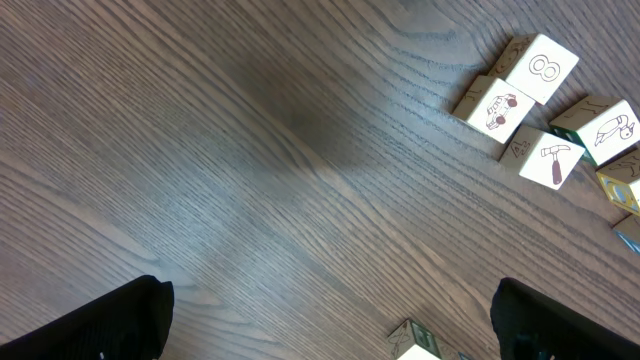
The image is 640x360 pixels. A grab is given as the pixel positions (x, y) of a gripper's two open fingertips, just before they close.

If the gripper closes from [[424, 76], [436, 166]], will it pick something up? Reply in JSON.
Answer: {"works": false, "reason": "misses"}

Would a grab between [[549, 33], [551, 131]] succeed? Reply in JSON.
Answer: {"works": false, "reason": "slips"}

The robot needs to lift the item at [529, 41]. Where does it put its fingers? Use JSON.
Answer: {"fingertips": [[468, 65], [533, 111]]}

